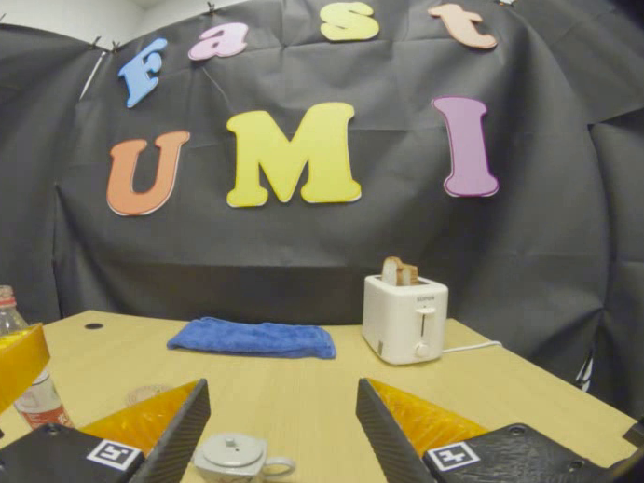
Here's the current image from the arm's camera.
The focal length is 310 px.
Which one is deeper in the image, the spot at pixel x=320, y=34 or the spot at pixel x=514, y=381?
The spot at pixel x=320, y=34.
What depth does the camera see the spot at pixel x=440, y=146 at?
67.9 cm.
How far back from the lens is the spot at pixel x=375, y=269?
72.4 cm.
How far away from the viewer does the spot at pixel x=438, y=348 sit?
49.9 cm.
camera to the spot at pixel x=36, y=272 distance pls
73.6 cm.
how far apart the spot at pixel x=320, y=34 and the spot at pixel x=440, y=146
61.6 cm.
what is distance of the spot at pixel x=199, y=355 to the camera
53.0 cm.
